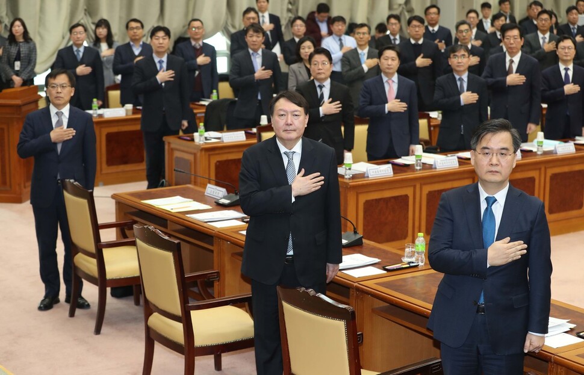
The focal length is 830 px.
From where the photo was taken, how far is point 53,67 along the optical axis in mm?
9406

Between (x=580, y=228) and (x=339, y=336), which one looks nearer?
(x=339, y=336)

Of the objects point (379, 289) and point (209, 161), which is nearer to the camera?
point (379, 289)

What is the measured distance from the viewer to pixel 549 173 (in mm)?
6746

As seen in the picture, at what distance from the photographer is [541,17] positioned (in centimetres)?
1140

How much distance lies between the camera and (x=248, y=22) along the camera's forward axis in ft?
33.6

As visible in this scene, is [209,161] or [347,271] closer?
[347,271]

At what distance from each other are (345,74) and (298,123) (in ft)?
20.3

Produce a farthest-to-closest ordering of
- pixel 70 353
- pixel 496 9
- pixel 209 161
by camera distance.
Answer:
pixel 496 9 > pixel 209 161 > pixel 70 353

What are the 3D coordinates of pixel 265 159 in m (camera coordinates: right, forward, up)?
(-0.11, 3.49, 0.12)

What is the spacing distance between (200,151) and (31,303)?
2140 millimetres

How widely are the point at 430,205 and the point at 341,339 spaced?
138 inches

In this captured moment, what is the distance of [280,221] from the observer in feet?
11.4

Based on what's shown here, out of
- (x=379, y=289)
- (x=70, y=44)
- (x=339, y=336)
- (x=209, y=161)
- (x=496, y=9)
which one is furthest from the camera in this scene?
(x=496, y=9)

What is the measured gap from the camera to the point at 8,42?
949 centimetres

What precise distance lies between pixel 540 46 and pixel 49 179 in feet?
27.5

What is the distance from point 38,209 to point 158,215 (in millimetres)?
740

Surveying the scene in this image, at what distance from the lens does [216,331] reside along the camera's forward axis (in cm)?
370

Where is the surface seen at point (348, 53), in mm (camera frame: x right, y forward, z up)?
(651, 9562, 1554)

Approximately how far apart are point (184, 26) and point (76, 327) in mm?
7403

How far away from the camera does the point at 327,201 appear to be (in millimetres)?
3521

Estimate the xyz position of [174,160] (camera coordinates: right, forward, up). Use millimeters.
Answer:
(-1013, 7148, 234)

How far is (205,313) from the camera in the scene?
3.91m
